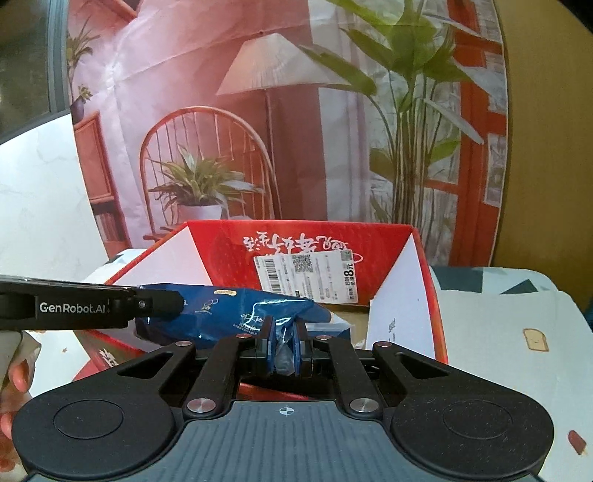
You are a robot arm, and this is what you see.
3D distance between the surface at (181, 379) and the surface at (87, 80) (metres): 1.03
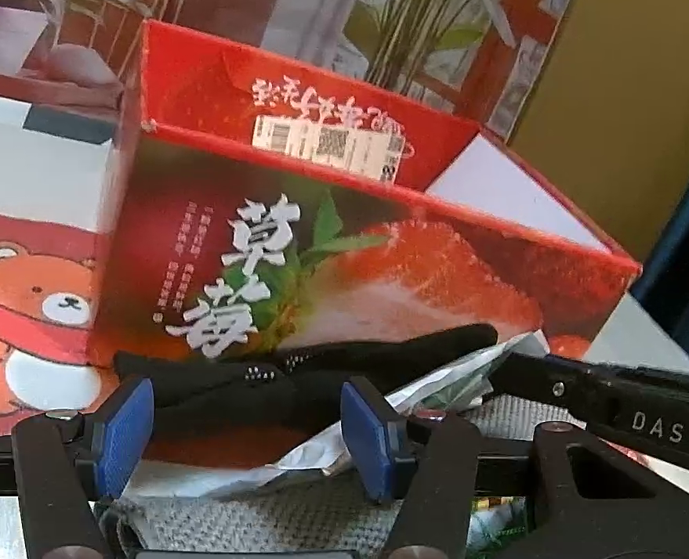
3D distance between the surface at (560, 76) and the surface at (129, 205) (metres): 0.72
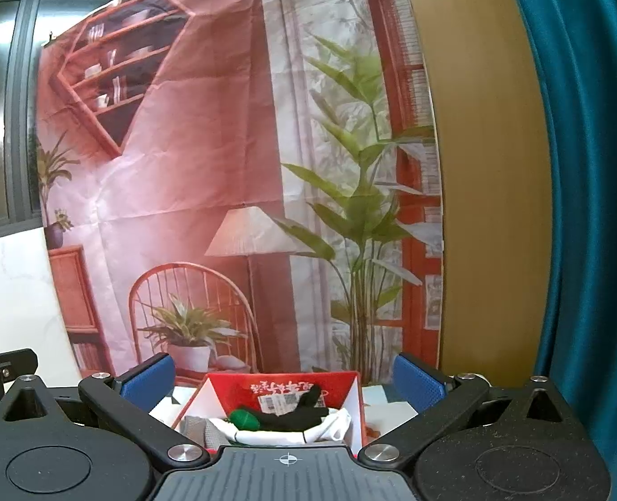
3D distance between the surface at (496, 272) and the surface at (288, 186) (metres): 0.58
